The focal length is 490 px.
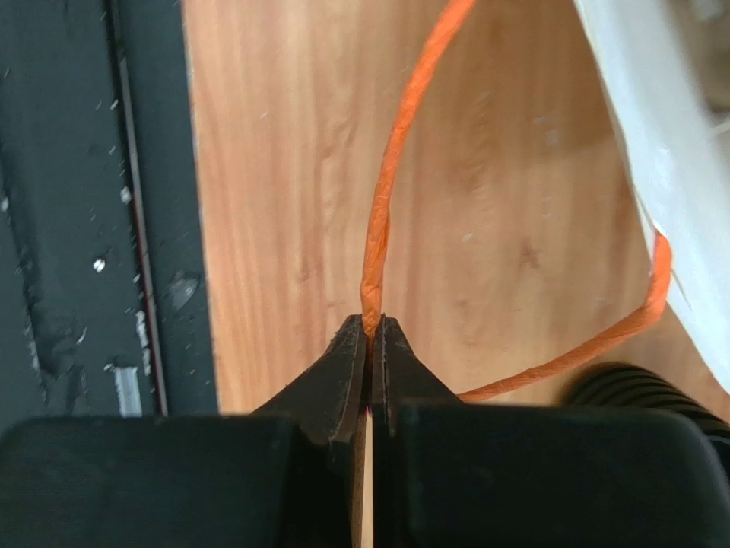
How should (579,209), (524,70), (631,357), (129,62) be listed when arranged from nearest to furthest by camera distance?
1. (129,62)
2. (524,70)
3. (579,209)
4. (631,357)

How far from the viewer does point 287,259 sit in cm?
29.8

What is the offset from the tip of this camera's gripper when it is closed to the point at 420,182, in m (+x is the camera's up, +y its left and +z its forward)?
(0.072, -0.033, 0.147)

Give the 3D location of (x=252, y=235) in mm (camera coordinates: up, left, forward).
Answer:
(23, 67, 292)

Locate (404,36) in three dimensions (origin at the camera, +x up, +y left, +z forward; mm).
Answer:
(133, -22, 274)

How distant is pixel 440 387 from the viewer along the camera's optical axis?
0.090 metres

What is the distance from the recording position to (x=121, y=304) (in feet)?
0.948

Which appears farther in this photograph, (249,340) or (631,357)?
(631,357)

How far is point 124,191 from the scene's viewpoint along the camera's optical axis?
274mm

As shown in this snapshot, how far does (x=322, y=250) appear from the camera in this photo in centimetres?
29.9

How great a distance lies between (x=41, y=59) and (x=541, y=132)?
280mm

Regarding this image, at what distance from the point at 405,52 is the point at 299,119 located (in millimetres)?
71

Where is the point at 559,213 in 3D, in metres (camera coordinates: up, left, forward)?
(0.039, -0.125, 0.313)

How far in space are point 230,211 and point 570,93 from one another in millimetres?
216

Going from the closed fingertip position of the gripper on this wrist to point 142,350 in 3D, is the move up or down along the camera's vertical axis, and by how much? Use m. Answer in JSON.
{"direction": "down", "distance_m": 0.030}

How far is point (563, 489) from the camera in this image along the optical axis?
0.102ft

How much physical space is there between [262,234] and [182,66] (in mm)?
102

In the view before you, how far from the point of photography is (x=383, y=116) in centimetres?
28.4

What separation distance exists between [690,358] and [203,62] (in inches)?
15.05

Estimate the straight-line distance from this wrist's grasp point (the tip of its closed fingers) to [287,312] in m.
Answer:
0.164

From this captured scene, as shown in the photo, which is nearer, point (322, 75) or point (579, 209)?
point (322, 75)

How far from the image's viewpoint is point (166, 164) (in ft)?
0.920

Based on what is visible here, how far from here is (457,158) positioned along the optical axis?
296 mm

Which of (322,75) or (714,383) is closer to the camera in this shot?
(322,75)

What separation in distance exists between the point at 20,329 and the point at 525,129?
0.319m

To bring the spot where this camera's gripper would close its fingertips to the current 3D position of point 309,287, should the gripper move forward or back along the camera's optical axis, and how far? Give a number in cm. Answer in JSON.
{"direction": "forward", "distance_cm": 15.5}

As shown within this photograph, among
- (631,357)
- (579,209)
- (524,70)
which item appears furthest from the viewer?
(631,357)
